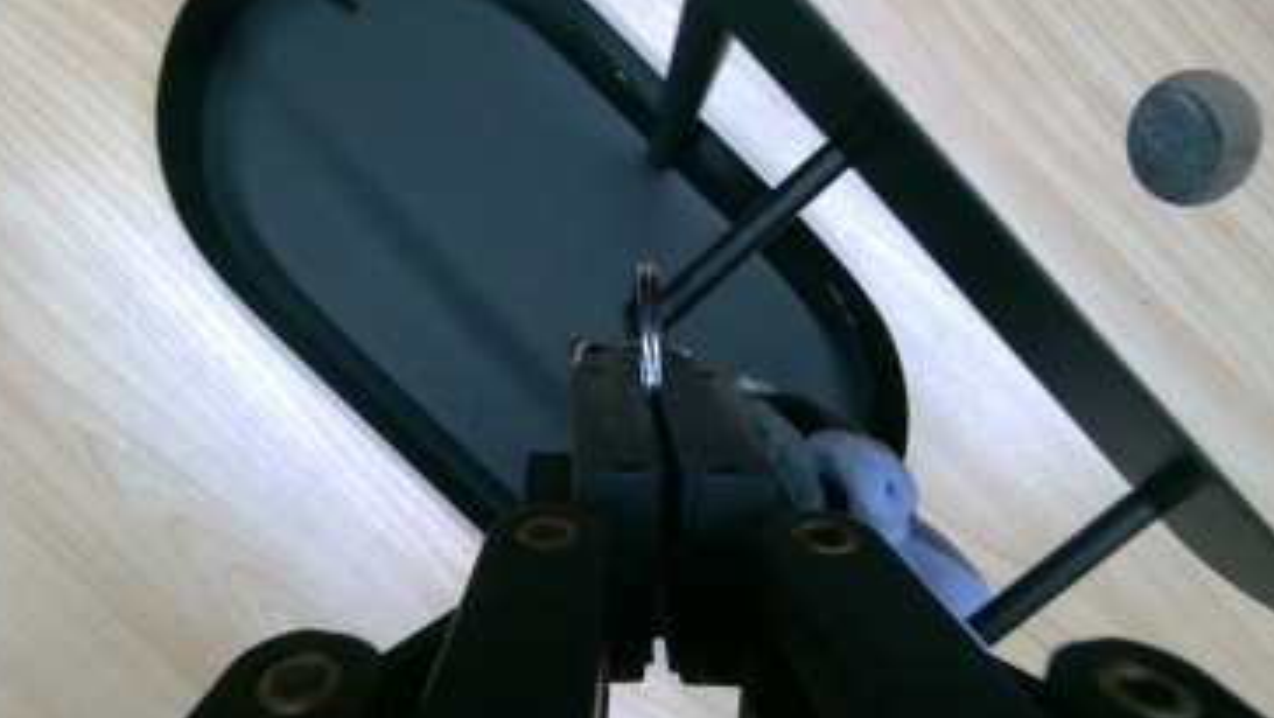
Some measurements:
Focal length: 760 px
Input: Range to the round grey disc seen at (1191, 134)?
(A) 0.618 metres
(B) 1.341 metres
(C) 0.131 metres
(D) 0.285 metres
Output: (D)
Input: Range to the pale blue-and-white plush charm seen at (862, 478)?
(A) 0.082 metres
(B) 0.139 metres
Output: (B)
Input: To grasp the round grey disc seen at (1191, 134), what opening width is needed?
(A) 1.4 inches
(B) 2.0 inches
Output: (B)
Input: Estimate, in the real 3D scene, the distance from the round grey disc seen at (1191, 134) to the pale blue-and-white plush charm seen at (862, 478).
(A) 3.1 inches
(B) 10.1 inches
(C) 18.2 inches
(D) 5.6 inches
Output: (B)
